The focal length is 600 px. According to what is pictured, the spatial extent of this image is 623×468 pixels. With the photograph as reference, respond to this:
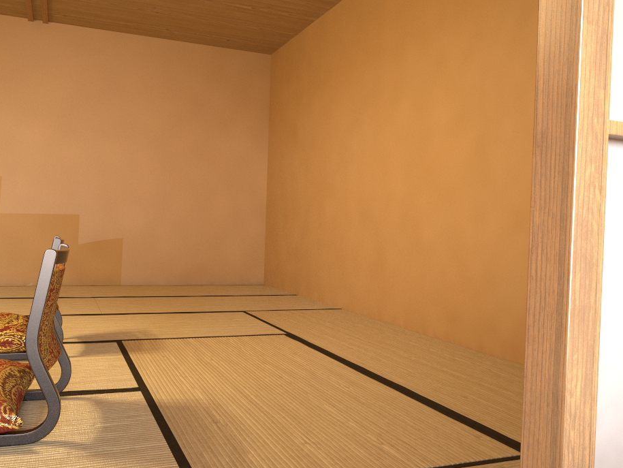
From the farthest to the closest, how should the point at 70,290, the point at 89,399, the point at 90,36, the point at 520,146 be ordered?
the point at 90,36
the point at 70,290
the point at 520,146
the point at 89,399

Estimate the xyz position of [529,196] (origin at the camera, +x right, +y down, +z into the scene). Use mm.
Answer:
(1056, -181, 2948)

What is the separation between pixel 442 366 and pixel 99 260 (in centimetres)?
410

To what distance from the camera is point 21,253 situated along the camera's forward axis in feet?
18.5

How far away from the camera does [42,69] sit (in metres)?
5.67

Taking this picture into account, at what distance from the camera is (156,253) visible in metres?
6.13

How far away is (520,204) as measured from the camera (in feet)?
9.85

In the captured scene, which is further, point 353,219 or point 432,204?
point 353,219

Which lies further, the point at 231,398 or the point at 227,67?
the point at 227,67

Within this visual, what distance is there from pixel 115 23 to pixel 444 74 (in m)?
3.51

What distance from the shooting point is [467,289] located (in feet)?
11.0

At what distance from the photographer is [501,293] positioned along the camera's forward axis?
3.11 m

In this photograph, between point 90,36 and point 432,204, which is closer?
point 432,204

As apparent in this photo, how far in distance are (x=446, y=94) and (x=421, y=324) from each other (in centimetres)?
140

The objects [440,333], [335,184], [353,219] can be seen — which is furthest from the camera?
[335,184]

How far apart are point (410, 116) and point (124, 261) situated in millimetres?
3410

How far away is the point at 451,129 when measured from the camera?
354cm

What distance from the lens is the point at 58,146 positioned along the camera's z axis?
18.8 feet

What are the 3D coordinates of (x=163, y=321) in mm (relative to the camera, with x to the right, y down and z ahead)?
(-958, 563, 3875)

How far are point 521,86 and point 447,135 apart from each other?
2.03ft

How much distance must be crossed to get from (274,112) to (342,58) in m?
1.64

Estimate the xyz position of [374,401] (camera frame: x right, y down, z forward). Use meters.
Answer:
(0.23, 0.62, 2.22)

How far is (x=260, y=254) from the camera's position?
656cm
